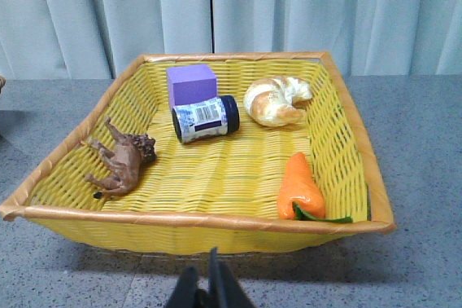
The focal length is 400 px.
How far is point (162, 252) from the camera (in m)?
0.342
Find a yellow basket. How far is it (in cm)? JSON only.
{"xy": [206, 195], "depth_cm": 41.2}
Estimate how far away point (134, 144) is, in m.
0.445
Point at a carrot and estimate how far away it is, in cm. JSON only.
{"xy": [300, 189], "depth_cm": 34.5}
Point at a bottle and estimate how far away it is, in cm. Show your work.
Location: (213, 117)
Opposite edges: (174, 125), (237, 111)
Span in pixels = √((237 - 174)² + (125 - 111)²) = 65 px
Actual span ≈ 8.0 cm
Distance from the camera = focal length × actual span / span in pixels = 400 × 8.0 / 65 = 49.2 cm
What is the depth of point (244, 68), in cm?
56.7
